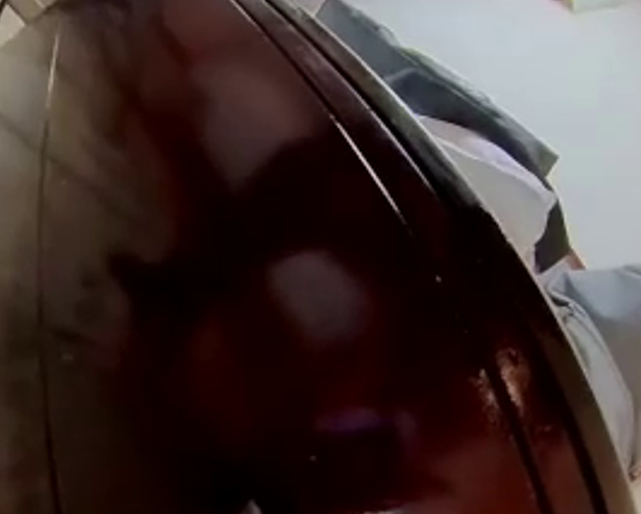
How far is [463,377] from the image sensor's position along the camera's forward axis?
120 mm

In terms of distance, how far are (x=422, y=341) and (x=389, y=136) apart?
0.299 ft

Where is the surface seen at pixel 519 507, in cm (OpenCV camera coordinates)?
(7.2, 7.9, 10.2)

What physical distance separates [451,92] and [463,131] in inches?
1.67

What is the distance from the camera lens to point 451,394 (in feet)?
0.385

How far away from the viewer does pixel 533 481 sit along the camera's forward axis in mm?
106

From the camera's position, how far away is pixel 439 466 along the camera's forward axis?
10.8 cm

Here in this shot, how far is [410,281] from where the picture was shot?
0.448 feet

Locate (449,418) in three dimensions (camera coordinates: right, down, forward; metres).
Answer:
(0.045, 0.051, 0.114)

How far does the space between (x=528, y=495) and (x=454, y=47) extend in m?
1.256

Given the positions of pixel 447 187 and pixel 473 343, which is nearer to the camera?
pixel 473 343

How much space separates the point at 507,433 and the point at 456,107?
1.066 ft

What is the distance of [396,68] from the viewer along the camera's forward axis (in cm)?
52.0

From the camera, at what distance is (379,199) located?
15.2cm

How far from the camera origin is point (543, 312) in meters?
0.127

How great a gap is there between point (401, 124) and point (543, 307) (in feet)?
0.313

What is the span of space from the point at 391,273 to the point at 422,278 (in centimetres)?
1.1

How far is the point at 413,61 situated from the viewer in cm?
50.7

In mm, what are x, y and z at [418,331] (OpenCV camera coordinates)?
(35, 25, 129)
